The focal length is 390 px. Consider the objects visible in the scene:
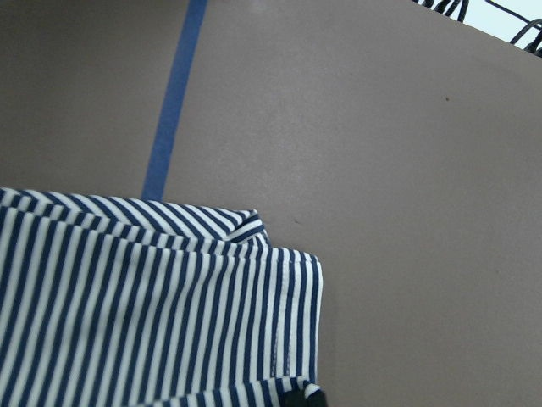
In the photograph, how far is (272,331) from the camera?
7.35 inches

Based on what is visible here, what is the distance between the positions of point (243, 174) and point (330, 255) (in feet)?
0.22

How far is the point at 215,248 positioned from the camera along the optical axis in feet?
0.60

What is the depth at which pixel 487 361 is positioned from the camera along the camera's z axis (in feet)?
0.78

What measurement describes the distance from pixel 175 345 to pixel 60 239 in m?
0.07

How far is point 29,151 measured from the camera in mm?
180

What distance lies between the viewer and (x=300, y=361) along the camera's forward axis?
18.8 centimetres

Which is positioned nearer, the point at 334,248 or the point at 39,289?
the point at 39,289

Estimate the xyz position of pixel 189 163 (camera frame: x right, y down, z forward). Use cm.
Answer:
(-4.3, -2.0, 20.5)

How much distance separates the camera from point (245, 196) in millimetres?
212

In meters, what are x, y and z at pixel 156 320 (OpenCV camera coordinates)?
(-0.050, 0.051, 0.170)

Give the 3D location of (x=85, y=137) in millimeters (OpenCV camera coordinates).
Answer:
(-91, -31, 190)

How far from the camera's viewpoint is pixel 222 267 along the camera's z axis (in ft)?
0.59

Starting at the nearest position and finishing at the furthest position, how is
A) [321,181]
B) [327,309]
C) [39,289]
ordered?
[39,289], [327,309], [321,181]

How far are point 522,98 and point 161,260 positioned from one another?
0.32m

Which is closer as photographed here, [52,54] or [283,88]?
[52,54]

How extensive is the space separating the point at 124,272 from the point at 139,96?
0.09m

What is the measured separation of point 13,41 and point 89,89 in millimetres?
41

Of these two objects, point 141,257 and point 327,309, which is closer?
point 141,257

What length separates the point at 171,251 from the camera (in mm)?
173

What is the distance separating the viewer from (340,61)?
261 mm

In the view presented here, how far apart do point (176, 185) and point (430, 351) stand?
17.1 centimetres

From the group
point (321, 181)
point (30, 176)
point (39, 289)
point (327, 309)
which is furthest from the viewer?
point (321, 181)
